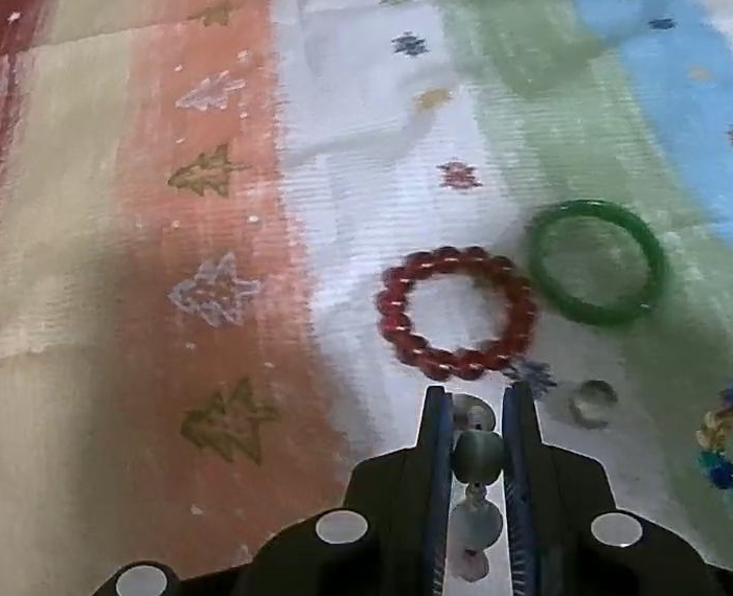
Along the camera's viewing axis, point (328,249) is 31.0 centimetres out.
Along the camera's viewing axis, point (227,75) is 37.4 centimetres out.
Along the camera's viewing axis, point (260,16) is 40.6 centimetres out.
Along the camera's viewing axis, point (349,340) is 28.5 centimetres out.
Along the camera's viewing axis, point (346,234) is 31.4 centimetres out.
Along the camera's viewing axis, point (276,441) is 26.0 centimetres out.
